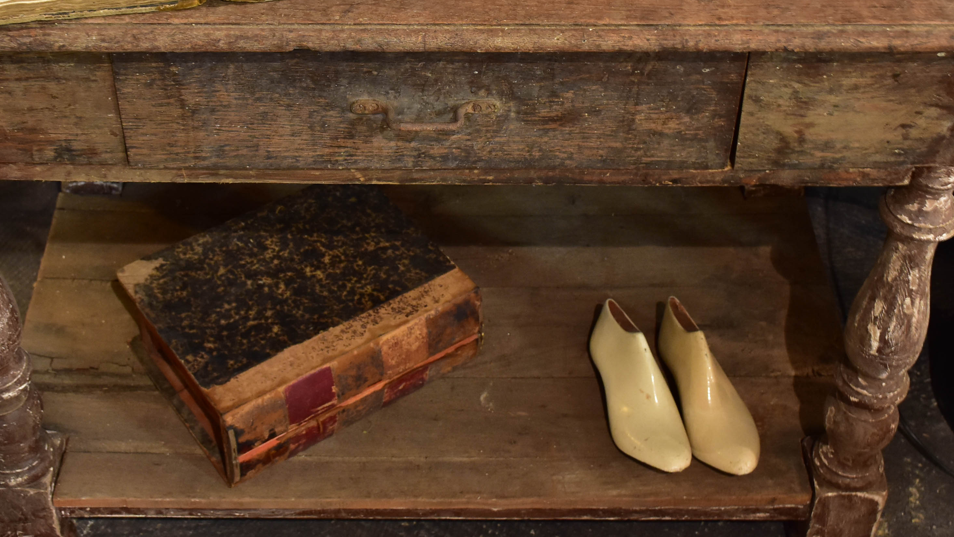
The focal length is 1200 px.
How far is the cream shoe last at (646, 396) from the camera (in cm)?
137.2
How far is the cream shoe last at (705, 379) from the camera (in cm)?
136.1
